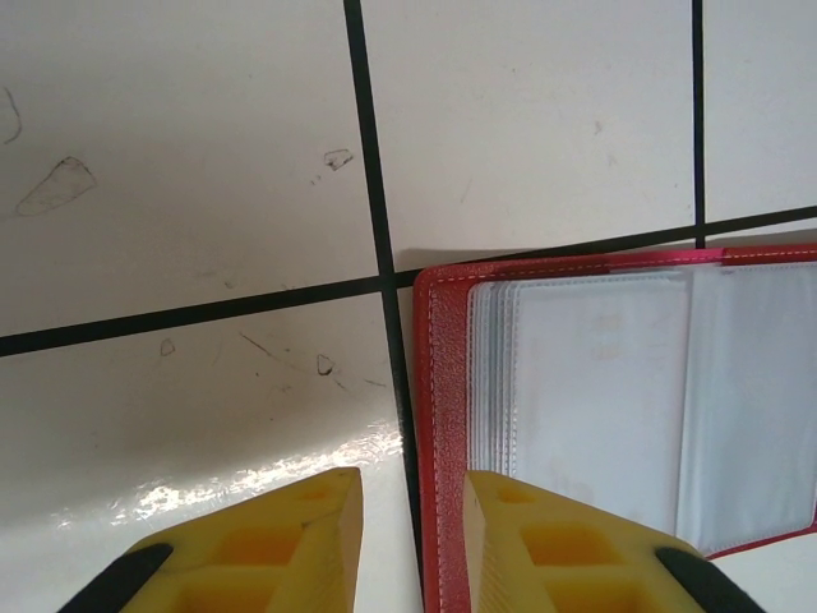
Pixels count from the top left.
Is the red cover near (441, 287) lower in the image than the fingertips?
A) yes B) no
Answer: B) no
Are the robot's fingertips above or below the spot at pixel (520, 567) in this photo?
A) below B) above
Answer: B) above
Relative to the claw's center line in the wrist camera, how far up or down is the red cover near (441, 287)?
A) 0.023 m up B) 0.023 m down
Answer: A) 0.023 m up
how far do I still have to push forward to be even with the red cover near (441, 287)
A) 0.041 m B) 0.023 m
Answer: A) 0.041 m
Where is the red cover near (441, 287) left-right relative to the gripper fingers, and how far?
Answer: 0.007 m to the right
